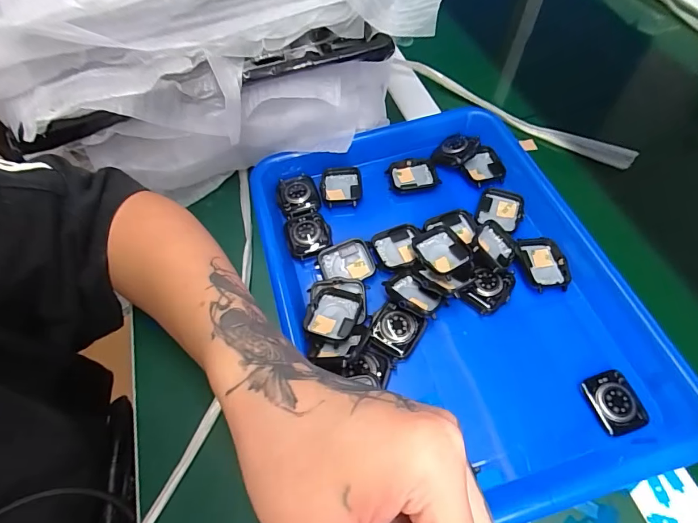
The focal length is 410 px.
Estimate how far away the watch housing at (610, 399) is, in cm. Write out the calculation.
Edge pixels: (597, 373), (633, 431)
Actual size ≈ 4.6 cm
Size in pixels = √((633 − 597)² + (431 − 373)²) = 68 px
Distance from the camera = focal length × actual size / size in pixels = 410 × 4.6 / 68 = 27.7 cm
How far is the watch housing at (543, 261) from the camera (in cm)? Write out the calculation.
Edge pixels: (519, 264), (568, 264)
Actual size ≈ 4.0 cm
Size in pixels = 568 − 519 = 49 px
Distance from the camera = focal length × actual size / size in pixels = 410 × 4.0 / 49 = 33.5 cm
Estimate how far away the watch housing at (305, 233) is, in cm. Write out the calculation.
Edge pixels: (287, 242), (330, 229)
Actual size ≈ 3.9 cm
Size in pixels = √((330 − 287)² + (242 − 229)²) = 45 px
Distance from the camera = focal length × actual size / size in pixels = 410 × 3.9 / 45 = 35.5 cm
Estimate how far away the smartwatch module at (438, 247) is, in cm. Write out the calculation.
Edge pixels: (419, 261), (463, 242)
Actual size ≈ 3.9 cm
Size in pixels = √((463 − 419)² + (261 − 242)²) = 48 px
Distance from the camera = focal length × actual size / size in pixels = 410 × 3.9 / 48 = 33.3 cm
